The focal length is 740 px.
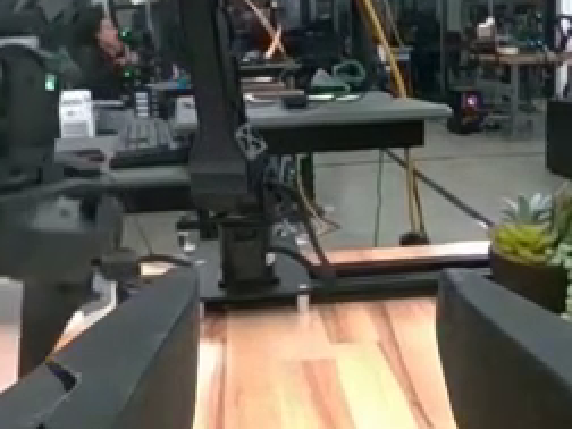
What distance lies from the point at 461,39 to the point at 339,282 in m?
4.923

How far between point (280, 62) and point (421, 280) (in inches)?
40.61

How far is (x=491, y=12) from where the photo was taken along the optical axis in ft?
17.384

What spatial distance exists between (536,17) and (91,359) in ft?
18.782

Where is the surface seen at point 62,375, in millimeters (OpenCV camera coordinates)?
(-22, 15, 71)

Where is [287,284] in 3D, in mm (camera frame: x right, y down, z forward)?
(1, 71, 763)

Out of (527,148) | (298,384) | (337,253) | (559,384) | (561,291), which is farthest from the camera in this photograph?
(527,148)

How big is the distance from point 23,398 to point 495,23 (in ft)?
18.561

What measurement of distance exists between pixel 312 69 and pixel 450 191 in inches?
117.17

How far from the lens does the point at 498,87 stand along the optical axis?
5445mm

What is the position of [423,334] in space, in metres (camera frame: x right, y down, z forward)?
(0.124, 0.108, 0.681)

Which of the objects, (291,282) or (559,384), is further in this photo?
(291,282)

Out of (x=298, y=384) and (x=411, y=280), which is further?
(x=411, y=280)

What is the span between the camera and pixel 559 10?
523.1 centimetres

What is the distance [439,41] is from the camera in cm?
533.2

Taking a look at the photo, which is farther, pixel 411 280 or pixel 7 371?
pixel 411 280

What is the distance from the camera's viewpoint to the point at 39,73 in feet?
1.398

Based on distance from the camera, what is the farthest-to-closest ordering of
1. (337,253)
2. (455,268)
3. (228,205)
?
(337,253) → (455,268) → (228,205)

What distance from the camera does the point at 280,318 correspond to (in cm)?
73.2

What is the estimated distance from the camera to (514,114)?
5.417m

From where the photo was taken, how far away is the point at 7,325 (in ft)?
2.208

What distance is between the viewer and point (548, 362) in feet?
0.254

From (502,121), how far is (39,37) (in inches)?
213.17
